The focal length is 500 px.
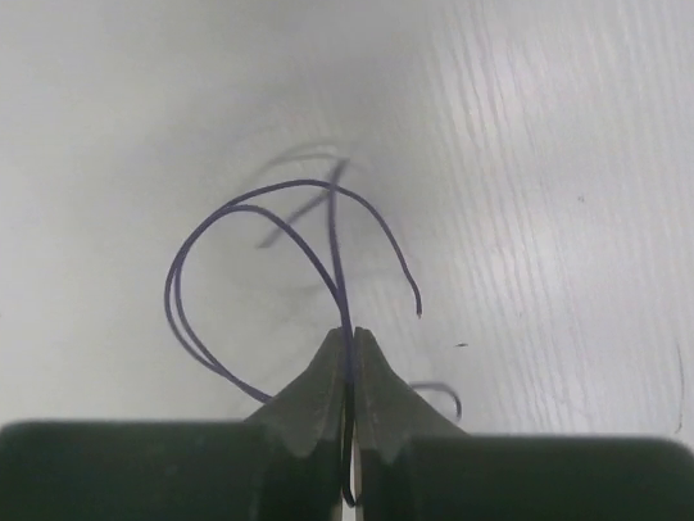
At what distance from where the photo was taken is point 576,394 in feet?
0.79

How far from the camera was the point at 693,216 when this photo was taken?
0.21 m

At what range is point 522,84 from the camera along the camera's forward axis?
204mm

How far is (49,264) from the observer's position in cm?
24.6

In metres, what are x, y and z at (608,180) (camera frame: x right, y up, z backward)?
(0.111, 0.034, -0.211)

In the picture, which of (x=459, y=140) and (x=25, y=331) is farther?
(x=25, y=331)

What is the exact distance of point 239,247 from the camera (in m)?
0.23

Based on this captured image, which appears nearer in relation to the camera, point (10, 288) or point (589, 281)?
point (589, 281)

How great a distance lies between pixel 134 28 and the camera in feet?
0.69

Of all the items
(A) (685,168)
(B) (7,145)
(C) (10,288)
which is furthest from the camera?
(C) (10,288)

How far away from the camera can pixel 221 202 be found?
0.23 m

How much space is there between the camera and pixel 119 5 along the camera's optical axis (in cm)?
20.9

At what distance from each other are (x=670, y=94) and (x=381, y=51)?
11.7 centimetres

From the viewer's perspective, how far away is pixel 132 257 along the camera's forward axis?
24.1 centimetres

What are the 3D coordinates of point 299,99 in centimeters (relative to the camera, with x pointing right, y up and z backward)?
(-2.0, 6.8, -21.4)

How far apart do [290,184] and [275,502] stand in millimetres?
194

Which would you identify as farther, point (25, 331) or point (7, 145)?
point (25, 331)

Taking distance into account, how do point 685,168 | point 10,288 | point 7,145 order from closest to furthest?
point 685,168, point 7,145, point 10,288

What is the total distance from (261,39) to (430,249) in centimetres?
11.4

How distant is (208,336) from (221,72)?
0.12 m

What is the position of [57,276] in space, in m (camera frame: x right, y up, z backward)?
(-0.143, -0.008, -0.247)

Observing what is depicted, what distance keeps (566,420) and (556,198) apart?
0.11m

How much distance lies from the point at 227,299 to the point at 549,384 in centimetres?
16.2
